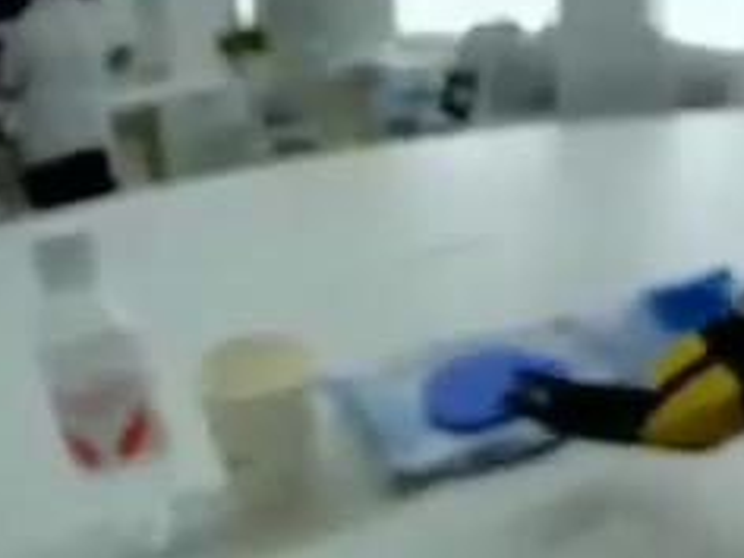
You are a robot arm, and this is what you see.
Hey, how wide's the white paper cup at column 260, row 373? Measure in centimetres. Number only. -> 5.5
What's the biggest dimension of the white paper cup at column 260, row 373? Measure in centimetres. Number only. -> 9.9
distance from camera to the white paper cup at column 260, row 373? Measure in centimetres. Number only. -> 35.0
